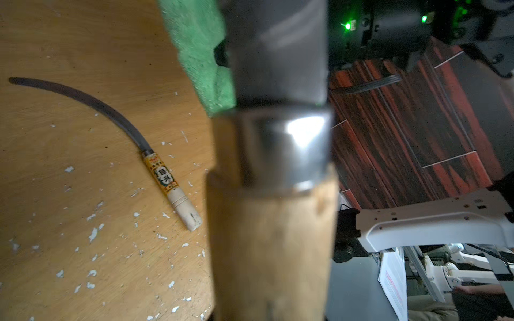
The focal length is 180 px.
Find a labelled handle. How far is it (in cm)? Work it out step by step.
Location: (181, 203)
Endpoints: (149, 154), (197, 228)
Size in pixels = √((197 - 149)² + (228 - 154)²) = 88 px
Physical size ≈ 12.7 cm
Depth = focal length × physical size / size in pixels = 180 × 12.7 / 88 = 26.0 cm
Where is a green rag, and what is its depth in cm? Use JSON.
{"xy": [193, 20], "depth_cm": 17.4}
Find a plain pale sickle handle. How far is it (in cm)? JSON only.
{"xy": [250, 262], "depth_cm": 5.6}
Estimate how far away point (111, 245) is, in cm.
22.3
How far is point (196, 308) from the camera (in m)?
0.26
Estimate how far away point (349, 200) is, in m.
0.69
